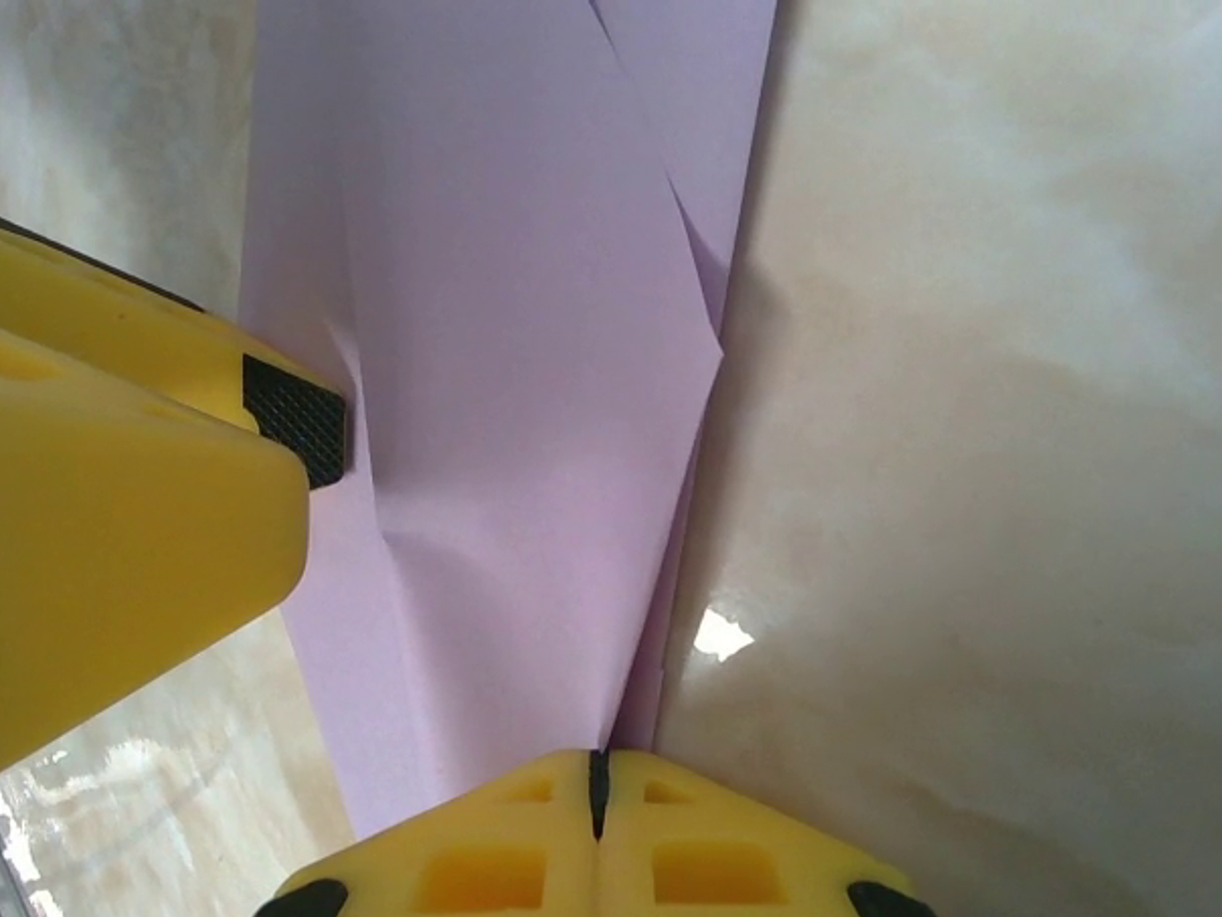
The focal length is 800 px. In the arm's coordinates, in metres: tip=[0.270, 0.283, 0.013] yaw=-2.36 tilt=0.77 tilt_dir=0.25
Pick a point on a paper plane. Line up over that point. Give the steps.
Paper plane: at (498, 365)
Going straight down, the gripper lands at: (619, 786)
Offset right in the image ≈ -0.016 m
Offset up in the image ≈ 0.050 m
Image right, in the arm's axes = (cos(yaw), sin(yaw)) = (cos(-2.36), sin(-2.36)) = (-0.710, -0.704)
Image up, in the arm's axes = (-sin(yaw), cos(yaw)) = (0.704, -0.710)
Move = offset right × image right + offset up × image up = -0.016 × (-0.710, -0.704) + 0.050 × (0.704, -0.710) = (0.047, -0.024) m
Target = tip + move = (0.270, 0.283) + (0.047, -0.024) = (0.317, 0.259) m
Length of the move = √(0.047² + (-0.024)²) = 0.053 m
Lined up to begin with (within 0.02 m)? 0.053 ≥ 0.02, so no
